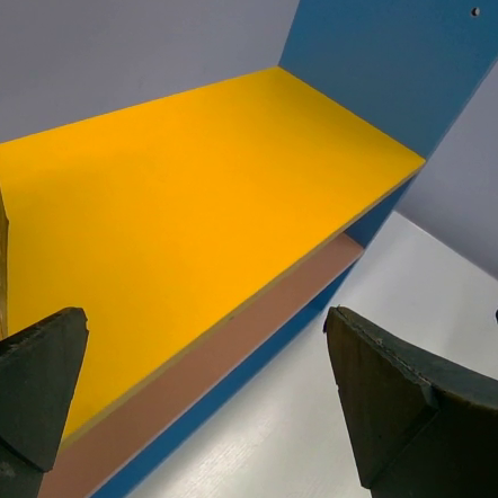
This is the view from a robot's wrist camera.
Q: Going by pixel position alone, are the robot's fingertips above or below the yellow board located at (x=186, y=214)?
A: Below.
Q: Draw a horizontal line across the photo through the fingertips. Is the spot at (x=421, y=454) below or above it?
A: Below.
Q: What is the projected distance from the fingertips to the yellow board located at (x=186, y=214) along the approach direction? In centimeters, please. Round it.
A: About 14 centimeters.
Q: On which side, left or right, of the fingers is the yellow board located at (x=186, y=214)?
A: Left.
